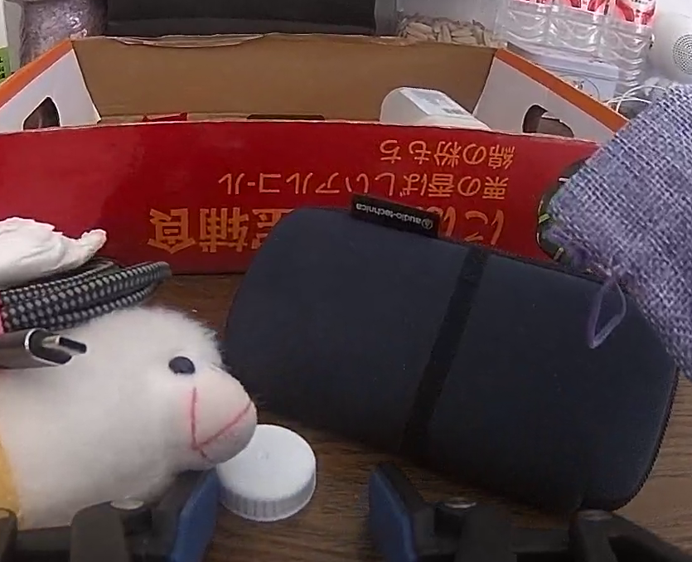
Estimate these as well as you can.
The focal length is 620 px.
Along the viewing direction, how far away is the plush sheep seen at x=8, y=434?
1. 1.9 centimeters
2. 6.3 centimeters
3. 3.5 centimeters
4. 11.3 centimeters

4.

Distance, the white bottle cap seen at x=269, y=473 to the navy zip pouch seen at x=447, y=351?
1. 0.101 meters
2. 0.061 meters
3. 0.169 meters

2.

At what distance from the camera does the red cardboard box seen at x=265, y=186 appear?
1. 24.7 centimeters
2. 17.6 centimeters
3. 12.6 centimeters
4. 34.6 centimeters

1.

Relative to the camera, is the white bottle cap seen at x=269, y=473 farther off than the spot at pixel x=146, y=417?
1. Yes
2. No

1.

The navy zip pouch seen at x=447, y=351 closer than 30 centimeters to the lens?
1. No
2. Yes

2.

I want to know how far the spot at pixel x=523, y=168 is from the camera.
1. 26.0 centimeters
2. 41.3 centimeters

1.

